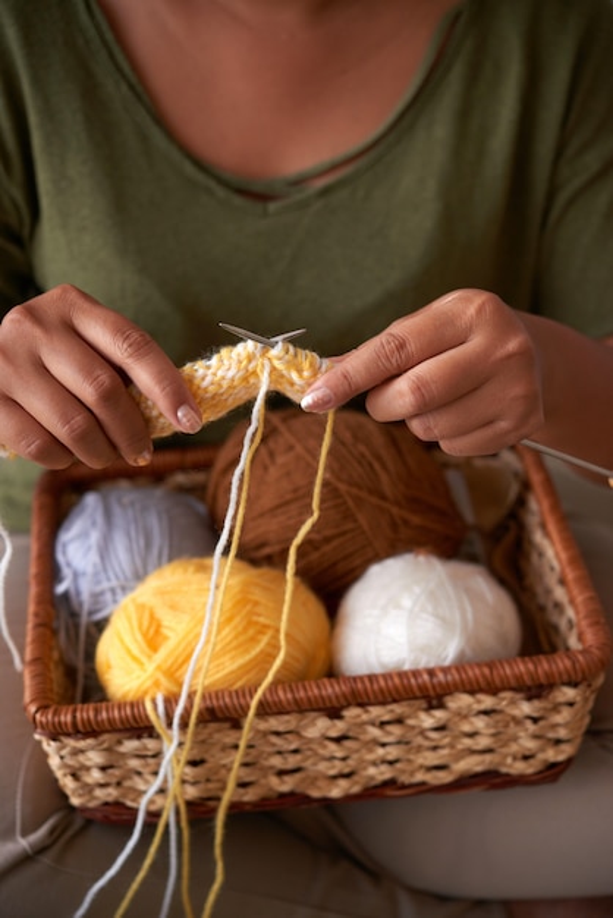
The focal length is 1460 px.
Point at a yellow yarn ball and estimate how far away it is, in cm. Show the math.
Location: (239, 640)
Edge pixels: (98, 643), (327, 619)
Size in pixels = sqrt((327 - 98)**2 + (643 - 619)**2) = 230 px
True size ~ 11.0 cm
Depth = focal length * true size / size in pixels = 1460 * 11.0 / 230 = 69.8 cm
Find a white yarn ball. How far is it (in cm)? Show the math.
Location: (423, 616)
Edge pixels: (335, 626), (516, 607)
Size in pixels = sqrt((516 - 335)**2 + (626 - 607)**2) = 182 px
True size ~ 8.9 cm
Depth = focal length * true size / size in pixels = 1460 * 8.9 / 182 = 71.4 cm
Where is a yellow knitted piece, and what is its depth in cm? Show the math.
Location: (239, 380)
Edge pixels: (141, 411), (324, 358)
Size in pixels = sqrt((324 - 141)**2 + (411 - 358)**2) = 191 px
True size ~ 8.1 cm
Depth = focal length * true size / size in pixels = 1460 * 8.1 / 191 = 61.9 cm
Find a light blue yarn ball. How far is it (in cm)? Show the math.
Location: (118, 556)
Edge pixels: (57, 631), (173, 491)
Size in pixels = sqrt((173 - 57)**2 + (631 - 491)**2) = 182 px
True size ~ 9.5 cm
Depth = focal length * true size / size in pixels = 1460 * 9.5 / 182 = 76.2 cm
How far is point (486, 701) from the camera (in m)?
0.661
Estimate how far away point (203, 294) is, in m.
0.783
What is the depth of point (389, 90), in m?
0.784
